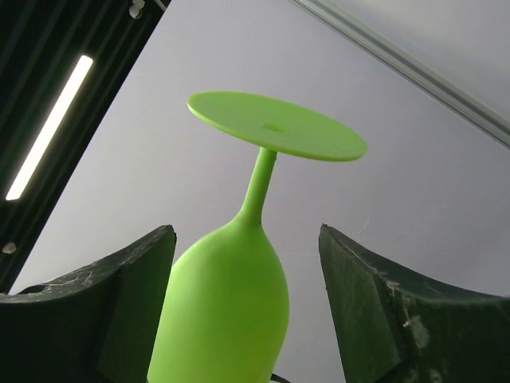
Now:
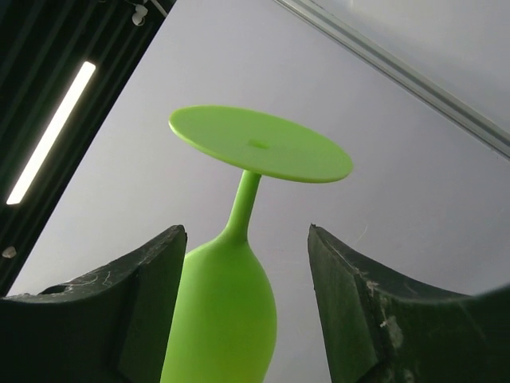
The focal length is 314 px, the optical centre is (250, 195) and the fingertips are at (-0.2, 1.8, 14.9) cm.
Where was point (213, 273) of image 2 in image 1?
[226, 258]
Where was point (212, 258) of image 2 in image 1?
[225, 242]
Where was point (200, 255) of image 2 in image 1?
[212, 241]
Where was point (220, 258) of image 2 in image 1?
[233, 242]
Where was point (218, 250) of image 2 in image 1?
[232, 234]
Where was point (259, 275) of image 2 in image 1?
[272, 260]
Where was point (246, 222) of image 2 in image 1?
[261, 205]
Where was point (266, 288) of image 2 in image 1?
[279, 273]
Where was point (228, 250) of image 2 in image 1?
[242, 234]
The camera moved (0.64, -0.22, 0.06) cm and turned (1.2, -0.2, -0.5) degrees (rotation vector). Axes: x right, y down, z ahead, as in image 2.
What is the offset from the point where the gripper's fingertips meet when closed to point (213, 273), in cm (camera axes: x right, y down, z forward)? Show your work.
Same point in image 1: (226, 258)
Lens distortion: small
Corrected for the turn = (226, 258) rotated by (-1.2, 0.2, 0.5) degrees = (226, 265)
Disparity in x = 226 - 213 = 13 px
Pixels from centre = 226 - 250 = -24 px
Depth = (focal length · move right - pixels from centre · move ahead) / disparity = (314 · 0.64 - (-24) · 0.06) / 13 = (200.96 - (-1.44)) / 13 = 202.4 / 13 = 15.6 cm
Right of the camera = (x - centre x) · depth / focal length = (213 - 250) · 15.6 / 314 = -1.8 cm
Down from the camera = (y - centre y) · depth / focal length = (273 - 195) · 15.6 / 314 = 3.9 cm
Offset = (right, down, depth) - fingertips = (-1.8, 3.9, 15.6) - (-0.2, 1.8, 14.9) = (-1.6, 2.1, 0.7) cm
Would the fingertips close on that exact spot? maybe
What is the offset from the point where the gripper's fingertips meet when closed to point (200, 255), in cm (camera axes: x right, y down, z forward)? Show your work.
Same point in image 1: (212, 241)
Lens distortion: small
Corrected for the turn = (212, 241) rotated by (-1.2, 0.2, 0.5) degrees = (213, 247)
Disparity in x = 213 - 200 = 13 px
Pixels from centre = 213 - 250 = -37 px
Depth = (focal length · move right - pixels from centre · move ahead) / disparity = (314 · 0.64 - (-37) · 0.06) / 13 = (200.96 - (-2.22)) / 13 = 203.18 / 13 = 15.6 cm
Right of the camera = (x - centre x) · depth / focal length = (200 - 250) · 15.6 / 314 = -2.5 cm
Down from the camera = (y - centre y) · depth / focal length = (255 - 195) · 15.6 / 314 = 3.0 cm
Offset = (right, down, depth) - fingertips = (-2.5, 3.0, 15.6) - (-0.2, 1.8, 14.9) = (-2.3, 1.2, 0.7) cm
Would the fingertips close on that exact spot? maybe
